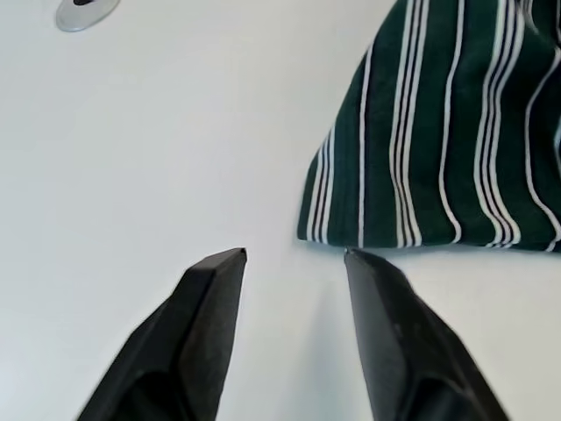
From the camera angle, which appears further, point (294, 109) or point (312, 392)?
point (294, 109)

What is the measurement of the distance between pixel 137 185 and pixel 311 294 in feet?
0.457

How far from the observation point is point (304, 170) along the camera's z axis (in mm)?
166

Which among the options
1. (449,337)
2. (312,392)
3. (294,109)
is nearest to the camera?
(449,337)

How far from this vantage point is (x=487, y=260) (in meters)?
0.136

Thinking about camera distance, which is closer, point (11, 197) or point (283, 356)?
point (283, 356)

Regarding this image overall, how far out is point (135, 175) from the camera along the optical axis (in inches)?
7.30

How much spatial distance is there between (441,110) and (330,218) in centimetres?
8.5

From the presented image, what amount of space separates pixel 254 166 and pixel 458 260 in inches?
5.06

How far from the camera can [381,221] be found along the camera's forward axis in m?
0.142

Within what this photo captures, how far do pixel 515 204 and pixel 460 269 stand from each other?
44mm

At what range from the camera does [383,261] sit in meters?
0.080

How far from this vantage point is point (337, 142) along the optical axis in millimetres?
158

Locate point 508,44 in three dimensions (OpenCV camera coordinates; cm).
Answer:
(11.6, -9.6, 13.6)

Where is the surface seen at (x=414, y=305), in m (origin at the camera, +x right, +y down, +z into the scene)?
(0.031, 0.019, 0.064)

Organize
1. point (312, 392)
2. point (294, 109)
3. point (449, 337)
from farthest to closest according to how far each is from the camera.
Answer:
point (294, 109) > point (312, 392) > point (449, 337)

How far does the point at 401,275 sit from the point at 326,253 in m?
0.076

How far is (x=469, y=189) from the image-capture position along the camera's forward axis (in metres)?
0.142

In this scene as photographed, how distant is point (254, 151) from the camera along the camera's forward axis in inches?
6.94

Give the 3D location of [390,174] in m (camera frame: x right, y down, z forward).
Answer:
(0.058, -0.030, 0.148)

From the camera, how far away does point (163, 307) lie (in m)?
0.063

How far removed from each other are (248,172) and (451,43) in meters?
0.136
